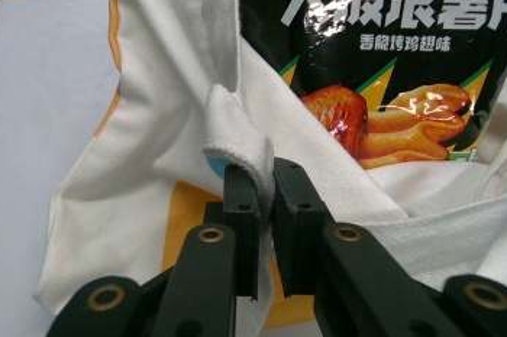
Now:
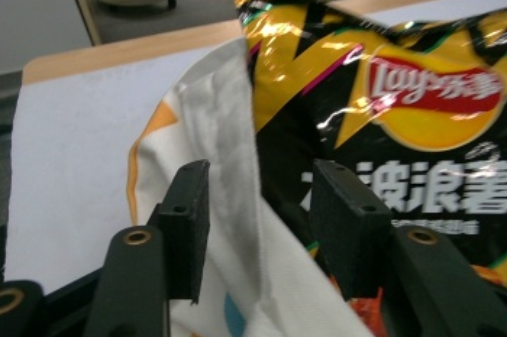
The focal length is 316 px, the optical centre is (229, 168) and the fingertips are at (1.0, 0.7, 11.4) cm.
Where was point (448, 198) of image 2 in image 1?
[425, 12]
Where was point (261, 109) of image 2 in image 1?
out of view
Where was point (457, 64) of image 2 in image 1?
out of view
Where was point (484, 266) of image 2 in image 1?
[455, 86]
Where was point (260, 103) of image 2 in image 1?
out of view
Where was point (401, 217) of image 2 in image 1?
[379, 32]
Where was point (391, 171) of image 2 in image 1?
out of view
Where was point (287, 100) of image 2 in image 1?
out of view
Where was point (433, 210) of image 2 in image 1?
[410, 25]
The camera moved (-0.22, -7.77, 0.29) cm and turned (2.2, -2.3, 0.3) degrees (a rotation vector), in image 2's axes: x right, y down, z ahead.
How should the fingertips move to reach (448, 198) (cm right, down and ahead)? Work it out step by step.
In image 1: (425, 12)
Lens distortion: small
With the camera's turn undone = (425, 12) rotated by (-2.2, 2.3, -0.3) degrees = (438, 22)
Shift in y = 22 − 198 = -176 px
Pixels from centre = 22 − 168 = -146 px
Depth = (focal length × move down − pixels from centre × move ahead) ÷ shift = (316 × (-7.77) − (-146) × 0.29) ÷ (-176) = (-2455.32 − (-42.34)) ÷ (-176) = -2412.98 ÷ (-176) = 13.7 cm
Right of the camera ≈ 9.6 cm
Down from the camera ≈ 1.4 cm
Offset = (right, down, depth) − fingertips = (9.6, 1.4, 13.7) − (1.0, 0.7, 11.4) = (8.6, 0.7, 2.3) cm
Between the fingers? no
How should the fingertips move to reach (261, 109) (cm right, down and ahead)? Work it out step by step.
In image 1: out of view, so can't triangulate
Depth ≈ 14.5 cm
Right of the camera = (x − centre x) × depth ÷ focal length = (261 − 229) × 14.5 ÷ 316 = 1.5 cm
Down from the camera = (y − centre y) × depth ÷ focal length = (109 − 168) × 14.5 ÷ 316 = -2.7 cm
Offset = (right, down, depth) − fingertips = (1.5, -2.7, 14.5) − (1.0, 0.7, 11.4) = (0.5, -3.4, 3.1) cm
Between the fingers? no
